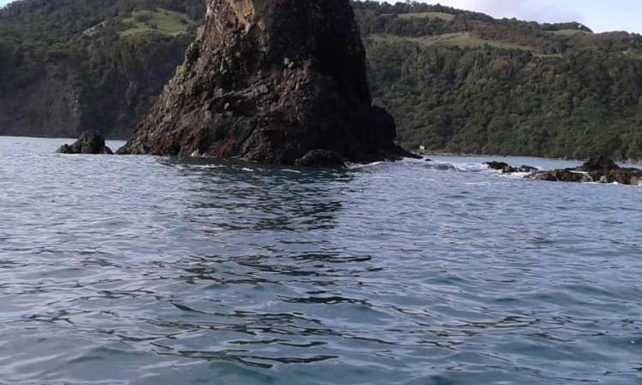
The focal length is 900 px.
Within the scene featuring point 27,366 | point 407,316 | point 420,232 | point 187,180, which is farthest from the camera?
point 187,180

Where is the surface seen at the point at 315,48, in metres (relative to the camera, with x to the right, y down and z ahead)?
(-0.27, -7.57, 47.26)

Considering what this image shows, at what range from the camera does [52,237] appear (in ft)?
47.9

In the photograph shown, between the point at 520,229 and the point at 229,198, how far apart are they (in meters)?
7.39

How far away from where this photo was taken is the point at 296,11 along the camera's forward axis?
47.5 metres

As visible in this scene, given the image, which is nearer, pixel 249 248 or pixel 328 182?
pixel 249 248

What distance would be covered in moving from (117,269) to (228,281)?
162 centimetres

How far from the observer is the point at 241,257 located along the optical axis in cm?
1302

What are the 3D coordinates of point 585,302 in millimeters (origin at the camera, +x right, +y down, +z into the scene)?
(3178, 1321, 10840)

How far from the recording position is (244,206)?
66.6 feet

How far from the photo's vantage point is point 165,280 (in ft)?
36.4

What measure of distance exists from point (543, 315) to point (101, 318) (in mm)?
4729

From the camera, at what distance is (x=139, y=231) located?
15.5 m

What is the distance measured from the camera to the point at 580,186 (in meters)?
36.0

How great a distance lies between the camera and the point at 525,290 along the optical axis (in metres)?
11.5

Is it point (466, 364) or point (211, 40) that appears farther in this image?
point (211, 40)

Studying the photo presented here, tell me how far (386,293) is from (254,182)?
17446mm

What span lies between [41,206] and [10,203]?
911mm

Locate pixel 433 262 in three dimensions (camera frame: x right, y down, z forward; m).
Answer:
(1.68, 1.04, 13.55)

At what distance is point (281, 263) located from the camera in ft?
42.1

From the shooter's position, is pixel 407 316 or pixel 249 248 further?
pixel 249 248

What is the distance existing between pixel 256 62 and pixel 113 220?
3134cm

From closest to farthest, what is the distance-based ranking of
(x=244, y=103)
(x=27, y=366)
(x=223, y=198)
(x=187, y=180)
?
1. (x=27, y=366)
2. (x=223, y=198)
3. (x=187, y=180)
4. (x=244, y=103)
